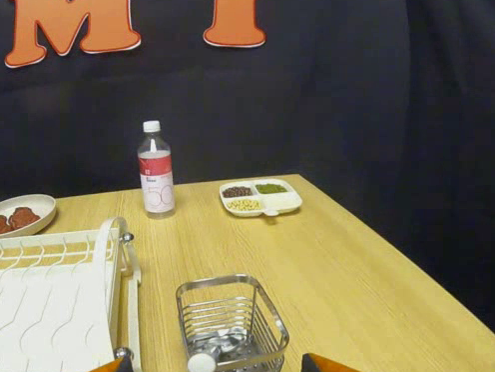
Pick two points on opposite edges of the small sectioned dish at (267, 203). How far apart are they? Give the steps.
Actual span ≈ 15.1 cm
Edge pixels: (220, 197), (300, 197)
Span in the image = 300 - 220 = 80 px
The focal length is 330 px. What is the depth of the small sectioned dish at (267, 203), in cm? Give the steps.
Depth = focal length × actual span / span in the image = 330 × 15.1 / 80 = 62.3 cm
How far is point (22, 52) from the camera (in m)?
0.565
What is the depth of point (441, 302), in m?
0.337
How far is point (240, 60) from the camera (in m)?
0.665
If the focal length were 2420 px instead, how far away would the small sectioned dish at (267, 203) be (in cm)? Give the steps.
Depth = focal length × actual span / span in the image = 2420 × 15.1 / 80 = 456.8 cm
